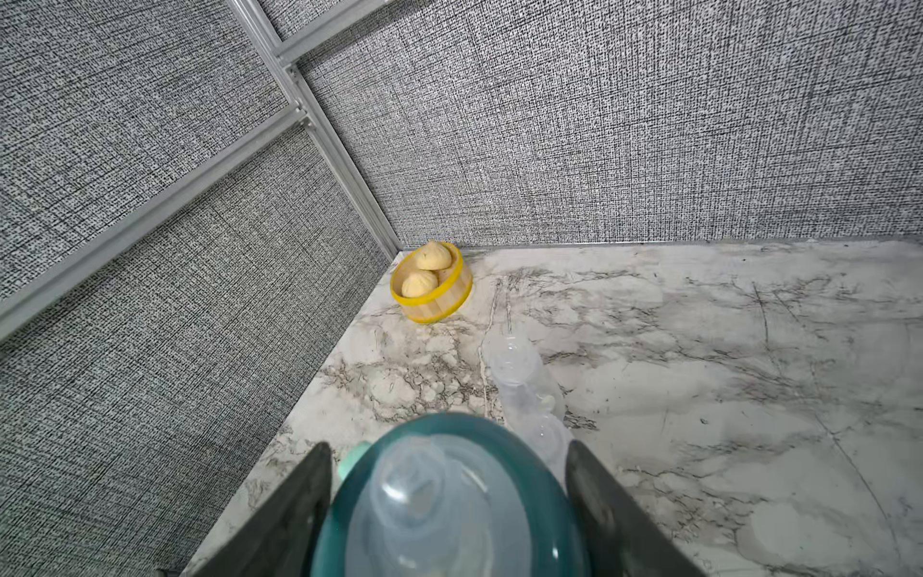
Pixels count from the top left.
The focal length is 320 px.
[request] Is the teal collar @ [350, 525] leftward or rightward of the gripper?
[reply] Left.
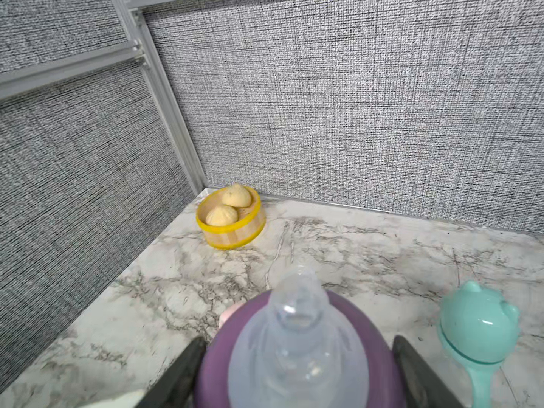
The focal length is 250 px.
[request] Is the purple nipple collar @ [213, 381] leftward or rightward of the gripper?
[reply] Left.
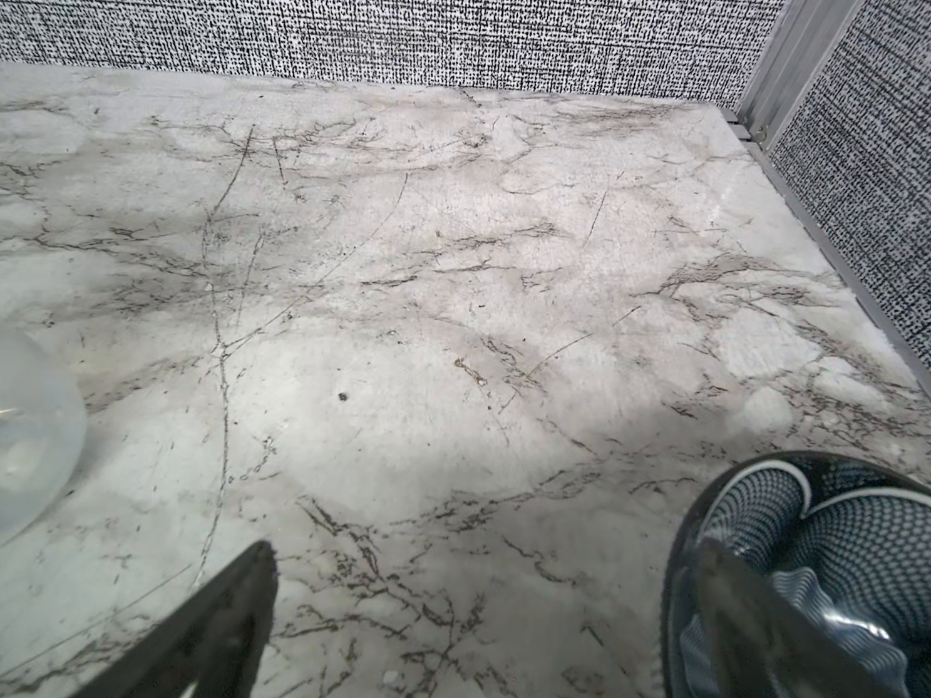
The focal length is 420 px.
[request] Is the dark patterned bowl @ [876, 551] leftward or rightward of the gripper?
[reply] Right.
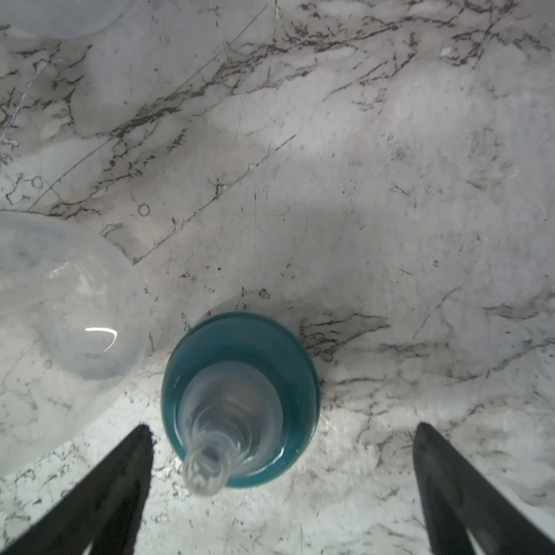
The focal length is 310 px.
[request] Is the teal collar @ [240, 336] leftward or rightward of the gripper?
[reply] Left.
